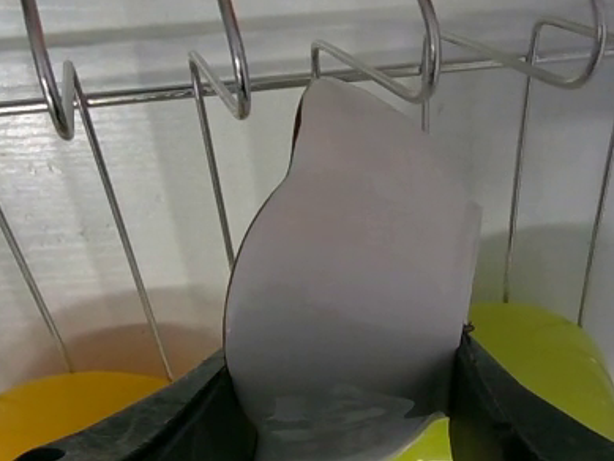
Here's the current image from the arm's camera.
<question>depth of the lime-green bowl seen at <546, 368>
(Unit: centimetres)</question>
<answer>It's 18.9 centimetres away.</answer>
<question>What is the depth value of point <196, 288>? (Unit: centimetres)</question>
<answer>22.9 centimetres from the camera.</answer>
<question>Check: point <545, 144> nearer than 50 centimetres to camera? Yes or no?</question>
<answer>Yes</answer>
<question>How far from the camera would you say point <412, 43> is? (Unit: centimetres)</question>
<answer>Depth: 18.8 centimetres.</answer>
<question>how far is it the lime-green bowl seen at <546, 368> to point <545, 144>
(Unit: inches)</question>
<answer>That's roughly 3.0 inches.</answer>
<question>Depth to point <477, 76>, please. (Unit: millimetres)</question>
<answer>About 194 millimetres.</answer>
